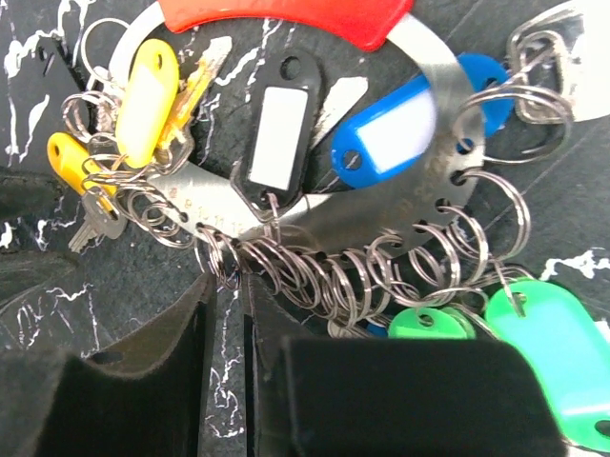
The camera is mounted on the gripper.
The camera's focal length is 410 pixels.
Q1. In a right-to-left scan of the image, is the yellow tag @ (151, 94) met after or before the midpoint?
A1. after

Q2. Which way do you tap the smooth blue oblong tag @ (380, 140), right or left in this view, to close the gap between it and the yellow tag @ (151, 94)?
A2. left

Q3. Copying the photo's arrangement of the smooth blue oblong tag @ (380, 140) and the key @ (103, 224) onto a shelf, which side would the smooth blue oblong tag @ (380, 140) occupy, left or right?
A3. right

